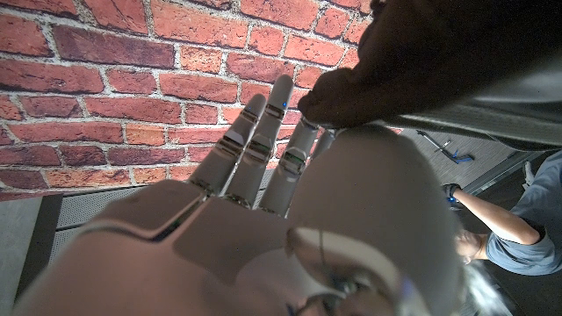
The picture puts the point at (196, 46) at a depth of 0.429 m.
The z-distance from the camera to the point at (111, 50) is 0.383 m.
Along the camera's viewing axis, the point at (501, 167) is 1.397 m out.
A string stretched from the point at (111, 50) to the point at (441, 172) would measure 2.092 m.
